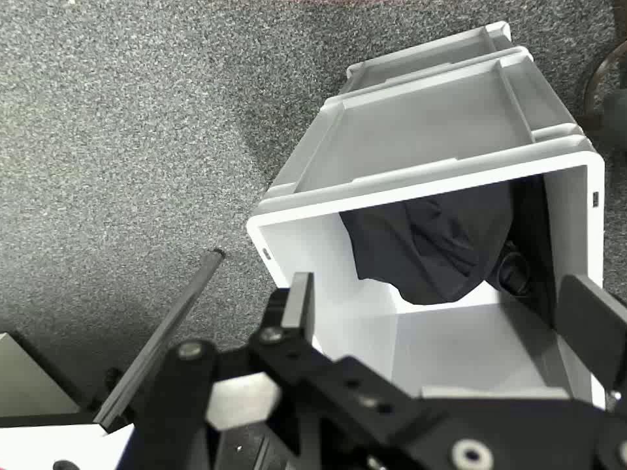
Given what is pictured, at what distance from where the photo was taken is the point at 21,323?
6.997ft

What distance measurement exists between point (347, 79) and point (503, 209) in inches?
25.38

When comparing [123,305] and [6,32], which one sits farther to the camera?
[123,305]

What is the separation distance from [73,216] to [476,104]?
1513mm

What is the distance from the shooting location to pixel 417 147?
570 millimetres

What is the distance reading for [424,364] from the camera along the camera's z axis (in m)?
0.994

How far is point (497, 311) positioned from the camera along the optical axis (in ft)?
3.425

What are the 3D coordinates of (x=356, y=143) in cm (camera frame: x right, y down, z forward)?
(6.5, -13.6, 65.8)

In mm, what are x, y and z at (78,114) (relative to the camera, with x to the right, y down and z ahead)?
(-709, -367, 1417)

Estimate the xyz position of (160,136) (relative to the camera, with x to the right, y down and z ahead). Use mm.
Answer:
(-461, -299, 1396)

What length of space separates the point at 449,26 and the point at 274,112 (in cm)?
50.7

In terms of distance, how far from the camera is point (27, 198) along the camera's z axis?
5.494 ft

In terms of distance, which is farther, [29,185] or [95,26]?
[29,185]

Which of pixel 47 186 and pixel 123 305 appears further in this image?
pixel 123 305

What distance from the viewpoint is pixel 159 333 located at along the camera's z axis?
1289 mm

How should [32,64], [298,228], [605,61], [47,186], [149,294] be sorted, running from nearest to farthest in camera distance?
[298,228] < [605,61] < [32,64] < [47,186] < [149,294]

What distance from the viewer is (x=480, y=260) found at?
70.0 cm

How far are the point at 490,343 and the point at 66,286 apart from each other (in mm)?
1684

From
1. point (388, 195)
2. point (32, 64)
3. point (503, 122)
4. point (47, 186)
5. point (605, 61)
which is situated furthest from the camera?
point (47, 186)

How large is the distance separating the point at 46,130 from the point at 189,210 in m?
0.495

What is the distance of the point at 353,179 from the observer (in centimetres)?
55.0

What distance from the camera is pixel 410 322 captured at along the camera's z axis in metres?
1.118

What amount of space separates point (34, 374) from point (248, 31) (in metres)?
1.972
